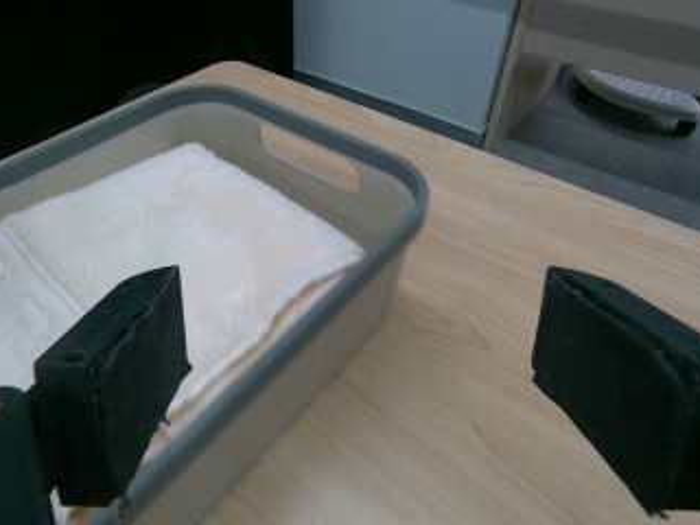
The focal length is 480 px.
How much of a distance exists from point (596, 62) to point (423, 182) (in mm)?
1178

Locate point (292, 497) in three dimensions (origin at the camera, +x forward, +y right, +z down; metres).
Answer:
(0.216, -0.027, 0.108)

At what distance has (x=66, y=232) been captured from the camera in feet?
0.772

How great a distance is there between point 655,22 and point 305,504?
49.75 inches

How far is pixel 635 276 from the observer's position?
325 mm

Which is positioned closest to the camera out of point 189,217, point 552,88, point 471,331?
point 189,217

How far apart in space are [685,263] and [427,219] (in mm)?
174

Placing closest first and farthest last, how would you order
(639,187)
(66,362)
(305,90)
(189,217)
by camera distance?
(66,362) → (189,217) → (305,90) → (639,187)

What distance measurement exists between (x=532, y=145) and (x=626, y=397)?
5.146 feet

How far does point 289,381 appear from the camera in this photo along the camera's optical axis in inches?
7.83

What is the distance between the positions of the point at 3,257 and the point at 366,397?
7.79 inches

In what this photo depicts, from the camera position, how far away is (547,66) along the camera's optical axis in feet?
5.189

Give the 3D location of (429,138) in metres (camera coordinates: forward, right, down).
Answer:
(0.440, 0.072, -0.113)

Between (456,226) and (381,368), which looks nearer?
(381,368)

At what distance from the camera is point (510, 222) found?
361 mm

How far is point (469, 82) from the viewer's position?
1349 mm

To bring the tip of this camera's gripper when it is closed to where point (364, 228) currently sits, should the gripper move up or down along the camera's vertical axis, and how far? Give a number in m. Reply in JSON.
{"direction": "up", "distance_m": 0.027}

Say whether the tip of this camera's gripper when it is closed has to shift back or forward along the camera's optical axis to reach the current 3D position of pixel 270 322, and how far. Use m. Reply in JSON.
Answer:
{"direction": "forward", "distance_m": 0.110}

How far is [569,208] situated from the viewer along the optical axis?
374 mm

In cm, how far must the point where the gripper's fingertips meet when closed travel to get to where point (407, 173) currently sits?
15.0

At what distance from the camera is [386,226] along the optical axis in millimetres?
277

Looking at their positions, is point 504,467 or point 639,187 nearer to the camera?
point 504,467

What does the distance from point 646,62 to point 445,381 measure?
118.5 centimetres

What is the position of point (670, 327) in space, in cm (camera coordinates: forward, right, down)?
(7.4, 4.8, 1.0)

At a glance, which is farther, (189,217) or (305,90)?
(305,90)

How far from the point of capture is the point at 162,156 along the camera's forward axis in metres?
0.286

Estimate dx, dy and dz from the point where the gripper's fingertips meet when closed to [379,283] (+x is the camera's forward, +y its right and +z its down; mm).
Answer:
(122, 13, 4)
